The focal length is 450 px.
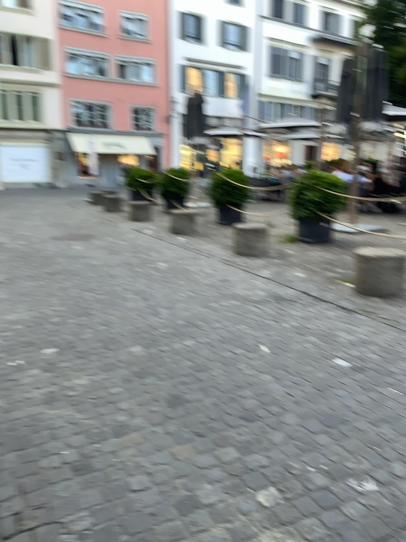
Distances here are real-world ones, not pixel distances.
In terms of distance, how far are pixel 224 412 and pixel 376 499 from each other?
846mm

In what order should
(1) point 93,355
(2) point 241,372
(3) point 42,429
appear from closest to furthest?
(3) point 42,429 < (2) point 241,372 < (1) point 93,355

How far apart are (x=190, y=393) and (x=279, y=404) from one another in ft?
1.65

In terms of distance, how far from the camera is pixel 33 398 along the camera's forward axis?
2.57 m

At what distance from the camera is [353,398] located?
2.53 meters

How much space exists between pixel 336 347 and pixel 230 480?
1.66 m

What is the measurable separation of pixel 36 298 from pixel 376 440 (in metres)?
3.37

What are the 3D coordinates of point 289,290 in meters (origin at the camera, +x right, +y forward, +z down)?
(0.93, 4.83, 0.27)

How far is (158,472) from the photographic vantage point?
1.93 metres

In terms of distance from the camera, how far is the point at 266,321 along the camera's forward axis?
3.76 metres

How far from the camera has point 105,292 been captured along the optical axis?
4598mm

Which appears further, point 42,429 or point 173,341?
point 173,341

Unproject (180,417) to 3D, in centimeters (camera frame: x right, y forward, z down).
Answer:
(-12, 234, 79)

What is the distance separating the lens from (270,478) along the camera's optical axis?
1.88 m

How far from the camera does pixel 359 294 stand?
4719mm

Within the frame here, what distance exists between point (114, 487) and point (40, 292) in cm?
311

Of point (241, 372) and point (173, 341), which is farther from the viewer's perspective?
point (173, 341)

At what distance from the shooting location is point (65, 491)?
72.1 inches

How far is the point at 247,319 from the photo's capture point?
150 inches

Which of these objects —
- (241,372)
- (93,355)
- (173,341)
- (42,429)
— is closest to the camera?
(42,429)

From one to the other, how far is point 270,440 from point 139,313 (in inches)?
81.4

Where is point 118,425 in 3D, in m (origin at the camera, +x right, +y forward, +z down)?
(-0.42, 2.28, 0.81)
